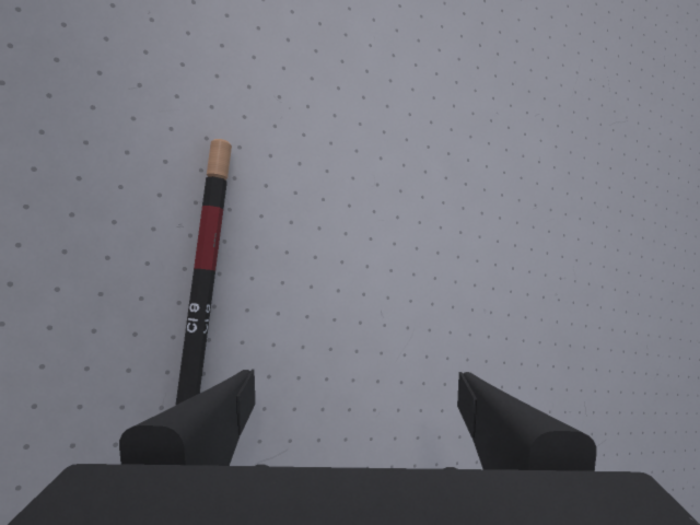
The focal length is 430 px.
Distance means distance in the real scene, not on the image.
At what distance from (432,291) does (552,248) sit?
0.083 metres

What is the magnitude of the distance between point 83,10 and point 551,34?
0.226m

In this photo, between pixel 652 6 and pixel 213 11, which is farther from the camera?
pixel 652 6

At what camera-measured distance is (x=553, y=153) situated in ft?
0.767

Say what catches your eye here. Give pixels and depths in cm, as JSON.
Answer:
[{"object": "pencil", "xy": [203, 270], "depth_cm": 14.5}]

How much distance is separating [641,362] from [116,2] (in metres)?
0.320

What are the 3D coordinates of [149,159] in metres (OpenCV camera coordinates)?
(-0.069, -0.035, 0.145)

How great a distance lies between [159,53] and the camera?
0.148 metres

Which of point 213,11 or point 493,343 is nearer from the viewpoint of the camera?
point 213,11

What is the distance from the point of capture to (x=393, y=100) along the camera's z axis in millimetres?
189

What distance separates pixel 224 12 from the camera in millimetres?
158

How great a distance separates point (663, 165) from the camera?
279mm

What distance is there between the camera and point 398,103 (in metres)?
0.190

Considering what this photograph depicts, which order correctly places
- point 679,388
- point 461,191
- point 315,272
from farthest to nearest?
1. point 679,388
2. point 461,191
3. point 315,272

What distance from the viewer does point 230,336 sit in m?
0.155

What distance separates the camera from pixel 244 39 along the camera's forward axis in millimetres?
161

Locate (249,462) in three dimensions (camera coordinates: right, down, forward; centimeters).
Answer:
(-3.7, 7.3, 15.7)

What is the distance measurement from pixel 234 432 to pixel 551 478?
79 millimetres
